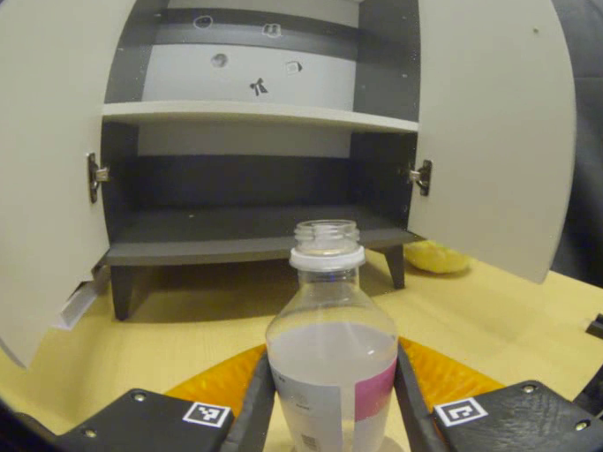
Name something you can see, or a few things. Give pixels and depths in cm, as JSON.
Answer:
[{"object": "cabinet", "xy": [252, 114], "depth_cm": 33.3}, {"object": "wooden bench", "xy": [182, 339], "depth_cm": 33.5}, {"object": "bottle", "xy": [332, 361], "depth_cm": 9.6}]

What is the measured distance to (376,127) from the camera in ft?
1.394

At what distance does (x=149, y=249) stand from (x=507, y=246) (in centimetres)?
47.6

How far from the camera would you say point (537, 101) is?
211 millimetres

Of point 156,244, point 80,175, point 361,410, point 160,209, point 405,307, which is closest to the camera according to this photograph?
point 361,410

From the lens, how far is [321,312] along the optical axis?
0.106 meters

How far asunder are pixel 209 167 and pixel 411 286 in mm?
493

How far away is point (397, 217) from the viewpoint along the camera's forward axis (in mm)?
503

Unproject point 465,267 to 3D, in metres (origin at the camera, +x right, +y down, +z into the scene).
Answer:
(0.378, 0.117, 0.573)

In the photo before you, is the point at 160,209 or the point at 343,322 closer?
the point at 343,322

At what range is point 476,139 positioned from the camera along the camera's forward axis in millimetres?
316

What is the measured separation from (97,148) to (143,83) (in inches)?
11.34

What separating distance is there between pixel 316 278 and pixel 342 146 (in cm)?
60.2

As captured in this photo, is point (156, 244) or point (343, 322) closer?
point (343, 322)

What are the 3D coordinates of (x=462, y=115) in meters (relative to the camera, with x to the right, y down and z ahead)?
(0.232, -0.179, 0.330)

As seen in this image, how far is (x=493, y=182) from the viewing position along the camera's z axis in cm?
29.9

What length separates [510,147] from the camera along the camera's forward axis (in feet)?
0.874

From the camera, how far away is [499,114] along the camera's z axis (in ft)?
0.888
